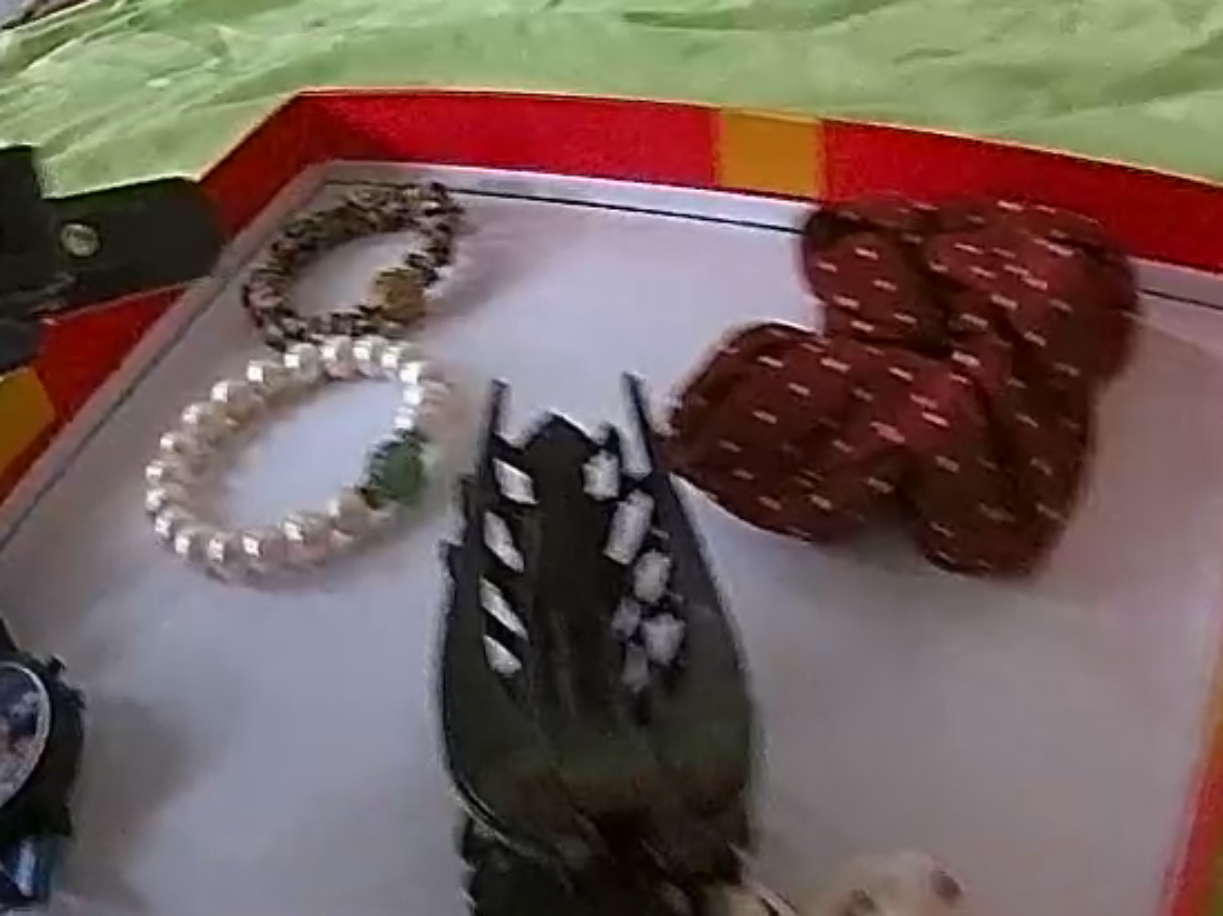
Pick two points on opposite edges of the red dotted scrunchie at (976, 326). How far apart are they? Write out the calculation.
Physical size ≈ 6.5 cm
Edges: (738, 332), (1092, 410)
Apparent size = √((1092 − 738)² + (410 − 332)²) = 362 px
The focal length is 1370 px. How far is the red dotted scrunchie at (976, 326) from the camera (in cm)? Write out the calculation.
Distance from the camera = focal length × physical size / apparent size = 1370 × 6.5 / 362 = 24.6 cm
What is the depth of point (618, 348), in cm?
28.8
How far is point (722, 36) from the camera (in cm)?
37.6
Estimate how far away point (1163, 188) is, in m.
0.272
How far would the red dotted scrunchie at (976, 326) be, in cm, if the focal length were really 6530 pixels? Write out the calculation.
Distance from the camera = focal length × physical size / apparent size = 6530 × 6.5 / 362 = 117.3 cm
